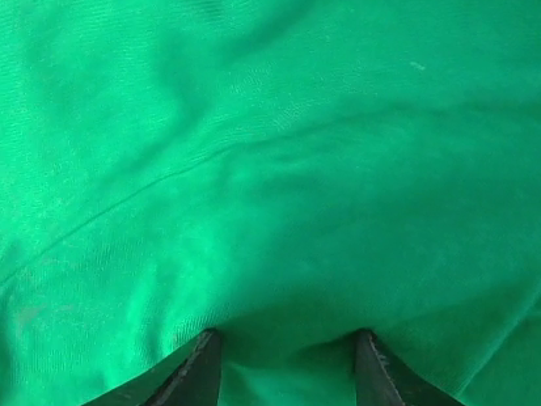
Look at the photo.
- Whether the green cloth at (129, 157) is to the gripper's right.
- no
